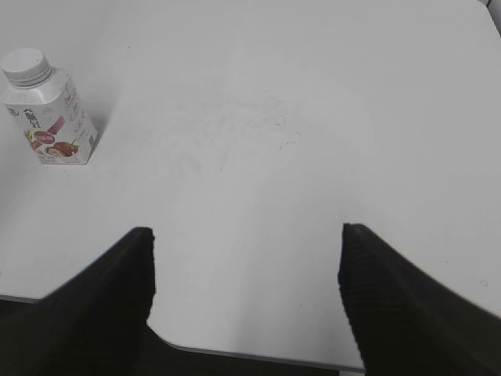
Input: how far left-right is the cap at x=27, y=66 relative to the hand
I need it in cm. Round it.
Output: 20 cm to the left.
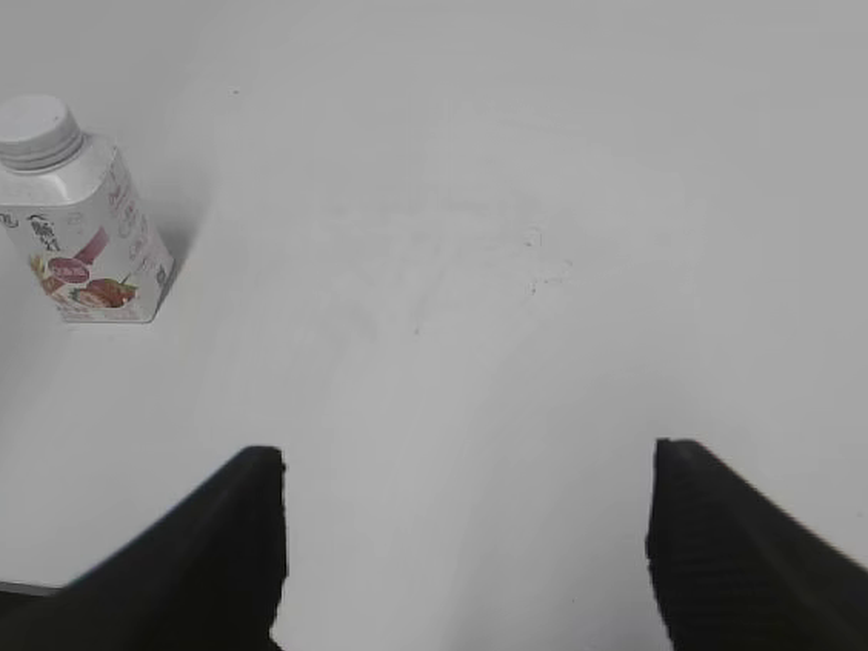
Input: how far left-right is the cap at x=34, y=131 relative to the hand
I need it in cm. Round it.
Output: 20 cm to the left.
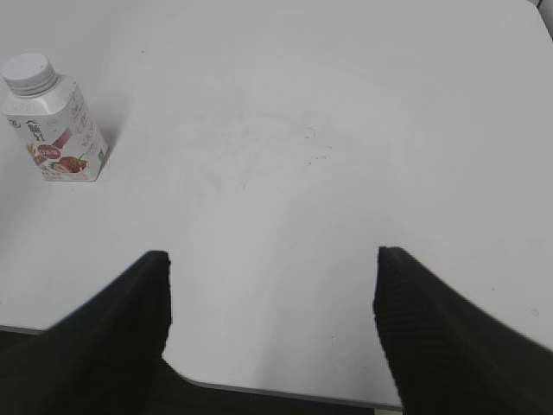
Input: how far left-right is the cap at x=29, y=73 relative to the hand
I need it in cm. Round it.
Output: 20 cm to the left.
